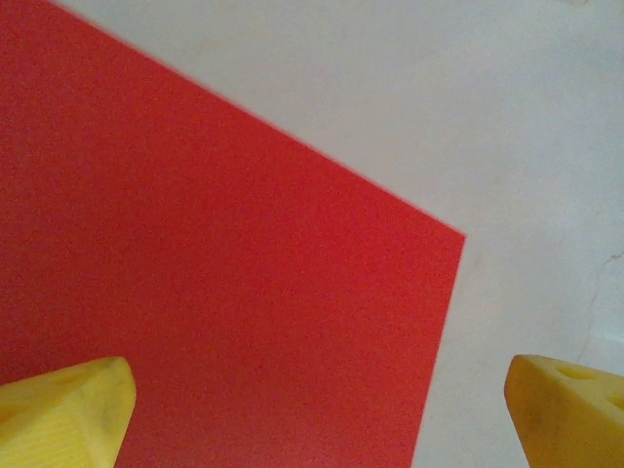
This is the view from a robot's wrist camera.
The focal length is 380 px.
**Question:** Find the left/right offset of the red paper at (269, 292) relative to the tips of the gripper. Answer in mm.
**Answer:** left: 17 mm

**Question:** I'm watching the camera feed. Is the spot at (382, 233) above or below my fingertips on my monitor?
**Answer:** above

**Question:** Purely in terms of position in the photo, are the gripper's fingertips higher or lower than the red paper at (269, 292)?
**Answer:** lower

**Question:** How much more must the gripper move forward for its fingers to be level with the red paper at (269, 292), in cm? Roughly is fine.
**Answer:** 4 cm

